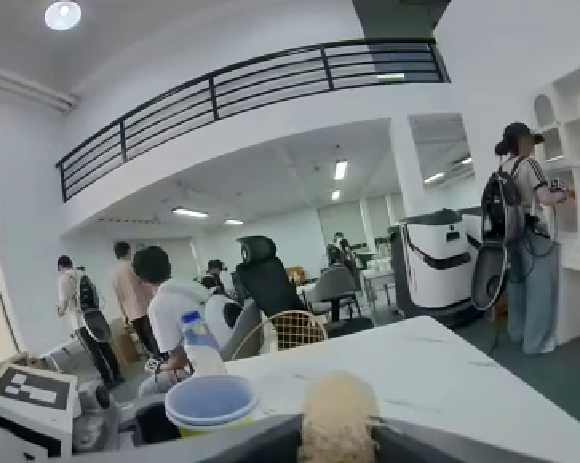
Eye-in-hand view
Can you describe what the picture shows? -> It shows a bright indoor workspace under a balcony with a black railing, with several people, some wearing backpacks, around chairs, a white table and a large white-and-black machine.
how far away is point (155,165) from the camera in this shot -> 3.15 m or so.
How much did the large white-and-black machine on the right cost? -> I can't tell its price from the photo.
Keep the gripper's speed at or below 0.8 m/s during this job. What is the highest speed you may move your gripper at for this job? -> The highest speed allowed is 0.8 m/s.
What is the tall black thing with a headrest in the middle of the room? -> It is an office chair.
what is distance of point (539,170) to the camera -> Estimated at 1.00 m.
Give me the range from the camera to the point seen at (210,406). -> The point seen at (210,406) sits about 0.18 m away.
